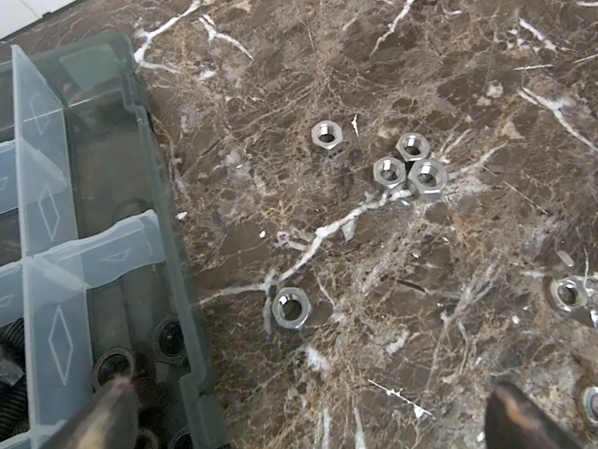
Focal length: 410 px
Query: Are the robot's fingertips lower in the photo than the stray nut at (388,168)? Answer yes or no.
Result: yes
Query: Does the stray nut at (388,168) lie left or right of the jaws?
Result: right
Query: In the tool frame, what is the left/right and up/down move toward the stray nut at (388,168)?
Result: right by 0.054 m; down by 0.035 m
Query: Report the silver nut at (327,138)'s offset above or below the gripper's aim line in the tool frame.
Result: down by 0.024 m
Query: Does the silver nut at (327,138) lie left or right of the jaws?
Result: right
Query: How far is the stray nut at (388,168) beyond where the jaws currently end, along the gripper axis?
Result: 0.185 m
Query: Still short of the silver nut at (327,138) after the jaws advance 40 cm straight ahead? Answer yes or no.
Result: no
